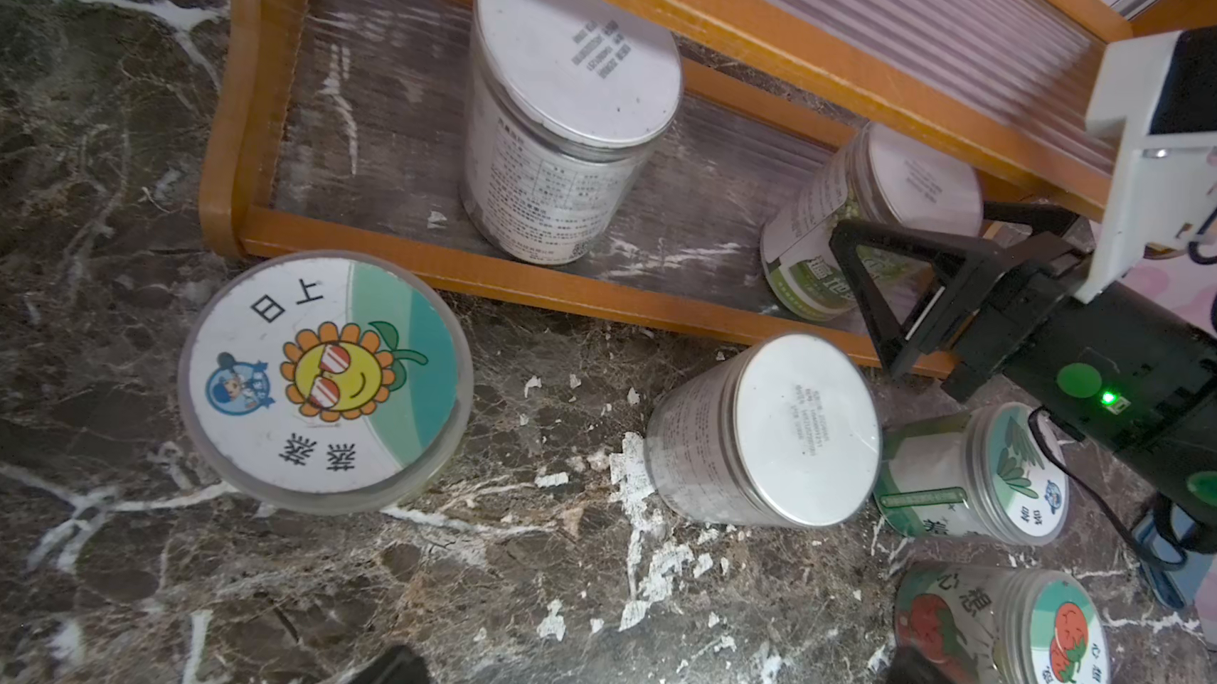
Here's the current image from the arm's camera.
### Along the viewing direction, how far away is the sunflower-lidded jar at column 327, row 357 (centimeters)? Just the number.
15.7

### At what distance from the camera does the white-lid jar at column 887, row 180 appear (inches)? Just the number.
9.7

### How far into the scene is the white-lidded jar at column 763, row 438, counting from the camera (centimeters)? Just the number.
20.4

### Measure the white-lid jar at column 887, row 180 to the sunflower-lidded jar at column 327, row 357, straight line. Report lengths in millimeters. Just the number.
264

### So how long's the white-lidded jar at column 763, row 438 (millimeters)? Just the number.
121

